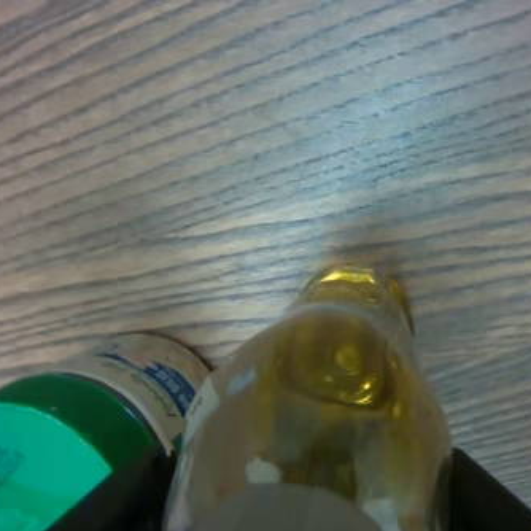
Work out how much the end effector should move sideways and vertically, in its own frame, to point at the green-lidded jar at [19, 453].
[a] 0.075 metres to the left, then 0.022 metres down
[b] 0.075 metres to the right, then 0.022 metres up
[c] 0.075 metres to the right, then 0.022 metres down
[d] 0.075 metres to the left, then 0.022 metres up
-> [a]
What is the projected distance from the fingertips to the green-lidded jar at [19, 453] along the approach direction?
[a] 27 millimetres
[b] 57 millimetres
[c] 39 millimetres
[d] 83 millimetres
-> [a]
